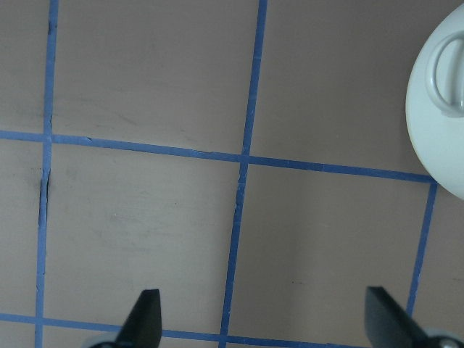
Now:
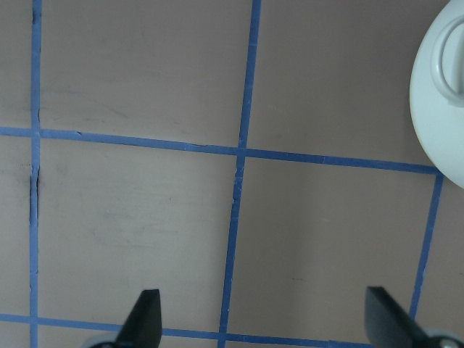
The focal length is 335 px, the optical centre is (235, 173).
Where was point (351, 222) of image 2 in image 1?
[350, 228]
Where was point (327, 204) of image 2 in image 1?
[326, 210]
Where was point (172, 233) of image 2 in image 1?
[176, 237]
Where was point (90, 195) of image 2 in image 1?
[98, 198]
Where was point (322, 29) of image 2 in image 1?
[322, 44]
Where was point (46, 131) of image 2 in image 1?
[57, 136]
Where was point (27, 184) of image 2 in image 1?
[38, 187]
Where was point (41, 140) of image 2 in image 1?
[53, 145]
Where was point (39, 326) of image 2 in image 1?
[44, 327]
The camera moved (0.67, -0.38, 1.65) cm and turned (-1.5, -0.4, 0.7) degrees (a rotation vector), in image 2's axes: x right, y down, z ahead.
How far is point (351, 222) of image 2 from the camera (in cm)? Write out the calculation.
Same point in image 1: (350, 228)
Lens distortion: small
Without the rotation = (350, 228) rotated by (1.5, 0.4, -0.7) degrees = (353, 218)
Shift in y = 218 - 222 = -4 px, too small to triangulate
Estimated depth ≈ 41.0 cm
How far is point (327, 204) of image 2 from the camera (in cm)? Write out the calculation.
Same point in image 1: (326, 210)
Lens distortion: small
Without the rotation = (326, 210) rotated by (1.5, 0.4, -0.7) degrees = (329, 200)
Shift in y = 200 - 204 = -4 px, too small to triangulate
Estimated depth ≈ 40.6 cm
